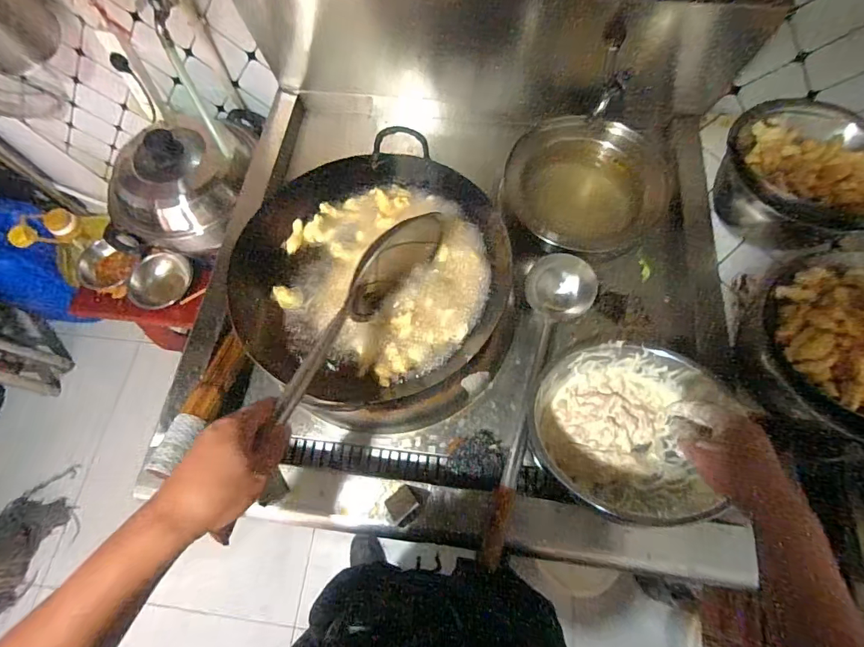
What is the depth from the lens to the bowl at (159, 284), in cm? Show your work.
Edge pixels: (128, 280), (192, 280)
Real size parallel to the image plane: about 16.8 cm
Size in pixels = 192 - 128 = 64 px
Focal length: about 430 px
Distance from the camera = focal length * real size / size in pixels = 430 * 16.8 / 64 = 112.9 cm
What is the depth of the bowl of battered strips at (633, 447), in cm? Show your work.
Edge pixels: (532, 408), (740, 408)
Real size parallel to the image plane: about 31.2 cm
Size in pixels = 740 - 532 = 208 px
Distance from the camera = focal length * real size / size in pixels = 430 * 31.2 / 208 = 64.5 cm
